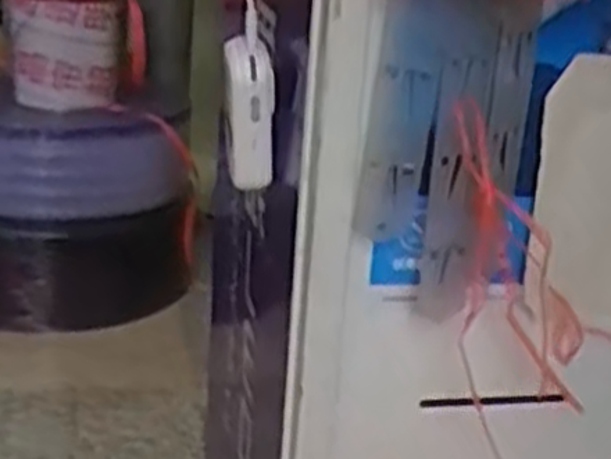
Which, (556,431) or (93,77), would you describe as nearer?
(556,431)

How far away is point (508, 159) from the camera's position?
1.777 ft

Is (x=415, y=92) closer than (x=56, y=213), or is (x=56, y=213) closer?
(x=415, y=92)

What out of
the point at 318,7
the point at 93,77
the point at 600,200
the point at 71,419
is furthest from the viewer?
the point at 93,77

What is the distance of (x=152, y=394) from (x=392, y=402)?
3.966ft

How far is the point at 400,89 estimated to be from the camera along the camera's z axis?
1.651ft

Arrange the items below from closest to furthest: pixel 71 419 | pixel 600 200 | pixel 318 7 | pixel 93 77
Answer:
pixel 318 7 → pixel 600 200 → pixel 71 419 → pixel 93 77

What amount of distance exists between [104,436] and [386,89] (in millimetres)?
1188

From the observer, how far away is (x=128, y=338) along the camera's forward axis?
6.096ft

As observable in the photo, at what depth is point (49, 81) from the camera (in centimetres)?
166.8

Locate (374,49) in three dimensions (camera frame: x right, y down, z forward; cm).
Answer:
(3.2, -8.3, 50.1)

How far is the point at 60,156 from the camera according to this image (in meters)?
1.774

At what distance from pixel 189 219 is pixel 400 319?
1.336 m

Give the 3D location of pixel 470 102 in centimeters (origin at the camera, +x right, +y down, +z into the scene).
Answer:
(7.8, -6.0, 50.8)

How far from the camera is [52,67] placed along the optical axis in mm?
1645

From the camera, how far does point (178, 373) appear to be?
5.919 ft

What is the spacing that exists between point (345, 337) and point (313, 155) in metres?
0.108

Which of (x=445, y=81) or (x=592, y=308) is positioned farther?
(x=592, y=308)

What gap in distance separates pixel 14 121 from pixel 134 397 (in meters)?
0.479

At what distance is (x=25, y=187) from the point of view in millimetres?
1789

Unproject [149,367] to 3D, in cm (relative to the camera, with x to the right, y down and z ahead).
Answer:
(-25.7, 22.8, 179.0)

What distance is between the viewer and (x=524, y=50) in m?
0.520

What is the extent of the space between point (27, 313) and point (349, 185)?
149.0 centimetres
